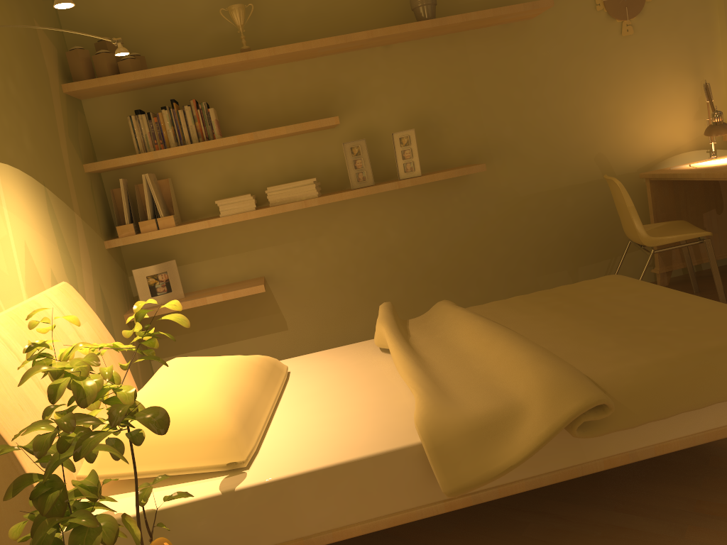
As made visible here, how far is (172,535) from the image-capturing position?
1.58m

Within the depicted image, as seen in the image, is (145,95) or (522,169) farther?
(522,169)

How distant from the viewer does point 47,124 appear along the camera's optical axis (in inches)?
110

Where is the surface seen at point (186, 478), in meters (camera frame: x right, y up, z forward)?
(-0.48, -0.56, 1.70)

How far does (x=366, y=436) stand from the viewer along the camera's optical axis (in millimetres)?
1741

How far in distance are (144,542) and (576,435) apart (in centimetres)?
112

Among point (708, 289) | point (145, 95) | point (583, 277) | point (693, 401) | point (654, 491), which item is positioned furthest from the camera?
point (583, 277)

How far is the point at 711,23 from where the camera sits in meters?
3.88

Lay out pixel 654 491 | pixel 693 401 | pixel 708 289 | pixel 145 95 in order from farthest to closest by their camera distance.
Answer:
pixel 708 289 → pixel 145 95 → pixel 654 491 → pixel 693 401

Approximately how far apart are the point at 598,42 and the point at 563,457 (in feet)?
9.65

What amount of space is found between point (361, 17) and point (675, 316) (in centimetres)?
242

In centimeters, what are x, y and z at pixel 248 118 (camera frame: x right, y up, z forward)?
(-65, 87, 356)

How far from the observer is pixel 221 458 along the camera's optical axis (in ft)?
5.51

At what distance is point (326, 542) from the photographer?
1.64 metres

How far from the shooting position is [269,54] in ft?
10.6

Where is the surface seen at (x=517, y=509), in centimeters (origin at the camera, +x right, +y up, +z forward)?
(47, -73, 192)

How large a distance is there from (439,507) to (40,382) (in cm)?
117

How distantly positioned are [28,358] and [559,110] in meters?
3.30

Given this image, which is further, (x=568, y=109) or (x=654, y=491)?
(x=568, y=109)

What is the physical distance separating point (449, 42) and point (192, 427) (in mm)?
2789

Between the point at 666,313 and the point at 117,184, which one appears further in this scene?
the point at 117,184

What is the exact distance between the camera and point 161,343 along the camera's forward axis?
12.1ft

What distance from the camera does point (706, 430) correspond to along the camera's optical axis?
1765 mm
